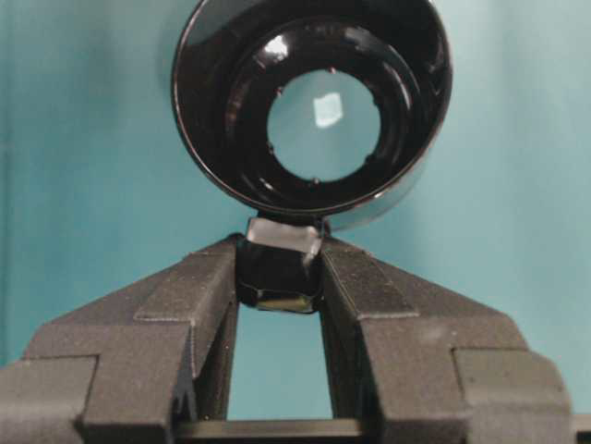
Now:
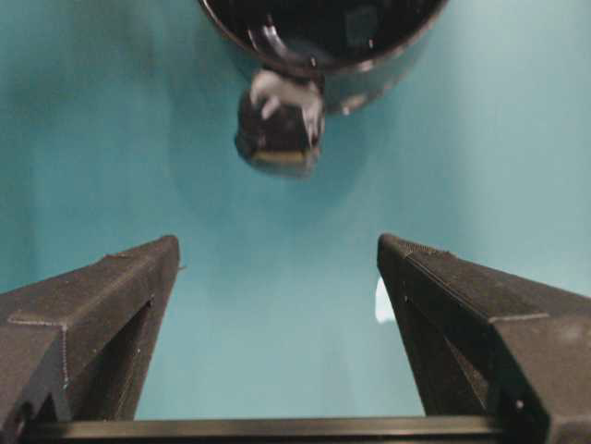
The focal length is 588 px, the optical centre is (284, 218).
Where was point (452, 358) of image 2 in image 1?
on the gripper
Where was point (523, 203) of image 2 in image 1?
[468, 267]
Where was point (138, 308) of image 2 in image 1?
on the gripper
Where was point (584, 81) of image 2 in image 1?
[514, 165]
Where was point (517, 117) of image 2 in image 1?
[459, 196]
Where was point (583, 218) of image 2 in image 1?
[520, 279]
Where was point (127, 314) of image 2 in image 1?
on the gripper
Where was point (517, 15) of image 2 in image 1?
[455, 113]
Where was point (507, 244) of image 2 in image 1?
hidden
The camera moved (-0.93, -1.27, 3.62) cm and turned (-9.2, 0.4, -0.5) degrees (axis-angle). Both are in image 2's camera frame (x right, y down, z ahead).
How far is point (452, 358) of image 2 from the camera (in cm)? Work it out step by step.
Same point in image 1: it moves with the camera, so can't triangulate
Estimated depth ~ 13.3 cm
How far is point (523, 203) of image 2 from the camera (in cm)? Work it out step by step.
Same point in image 1: (468, 267)
Lens distortion: small
With the camera's turn undone = (468, 267) rotated by (9.2, -0.4, 0.5) degrees = (463, 174)
Parallax in x = 463 - 523 = -60 px
Pixels from centre = 463 - 284 = 179 px
Depth = (focal length * move right - pixels from centre * move ahead) / parallax = (588 * (-0.93) - 179 * 3.62) / (-60) = (-546.84 - 647.98) / (-60) = -1194.82 / (-60) = 19.9 cm
